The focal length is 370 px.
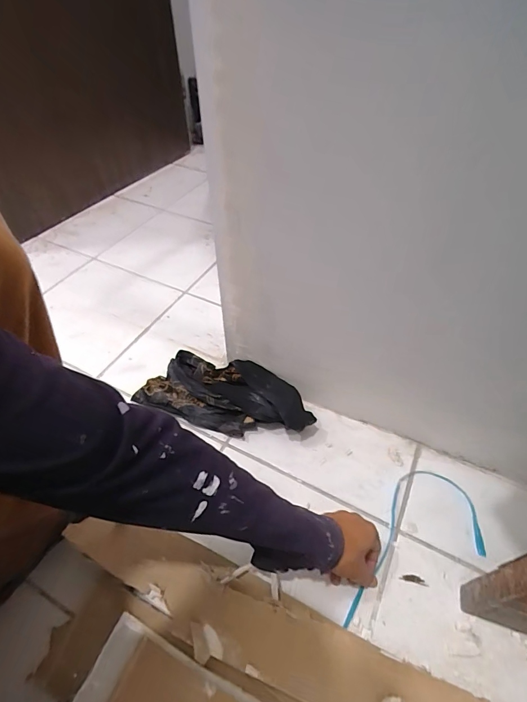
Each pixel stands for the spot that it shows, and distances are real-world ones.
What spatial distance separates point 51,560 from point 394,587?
48.4cm

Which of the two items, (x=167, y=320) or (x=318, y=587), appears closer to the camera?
(x=318, y=587)

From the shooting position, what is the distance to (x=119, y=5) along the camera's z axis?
894 millimetres

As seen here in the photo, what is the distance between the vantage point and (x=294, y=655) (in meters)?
0.41

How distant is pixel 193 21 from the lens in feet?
1.13

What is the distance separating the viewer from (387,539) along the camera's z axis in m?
0.54

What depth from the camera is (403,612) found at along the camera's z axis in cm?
48.6

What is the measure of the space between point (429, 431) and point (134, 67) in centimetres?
119.2

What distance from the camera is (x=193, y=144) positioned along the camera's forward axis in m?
1.60

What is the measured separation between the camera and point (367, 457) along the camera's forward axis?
24.84 inches

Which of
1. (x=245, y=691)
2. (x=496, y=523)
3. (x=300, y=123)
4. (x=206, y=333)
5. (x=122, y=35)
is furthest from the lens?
(x=122, y=35)

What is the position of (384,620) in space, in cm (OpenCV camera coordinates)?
(15.9, 35.5, 48.2)

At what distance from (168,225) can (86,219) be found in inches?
10.70

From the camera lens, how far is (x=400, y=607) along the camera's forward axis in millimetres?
490

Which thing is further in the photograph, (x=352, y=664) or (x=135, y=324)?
(x=135, y=324)

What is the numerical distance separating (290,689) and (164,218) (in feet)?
3.84

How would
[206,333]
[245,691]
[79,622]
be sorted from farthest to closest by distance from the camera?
[206,333], [79,622], [245,691]

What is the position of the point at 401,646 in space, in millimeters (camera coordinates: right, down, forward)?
(173, 373, 462)

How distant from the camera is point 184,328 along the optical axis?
826mm

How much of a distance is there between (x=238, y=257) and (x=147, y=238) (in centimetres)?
66.5

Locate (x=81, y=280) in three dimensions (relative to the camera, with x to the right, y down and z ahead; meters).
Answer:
(-0.469, -0.183, 0.948)

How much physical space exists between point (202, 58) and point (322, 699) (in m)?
0.67

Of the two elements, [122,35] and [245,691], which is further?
[122,35]
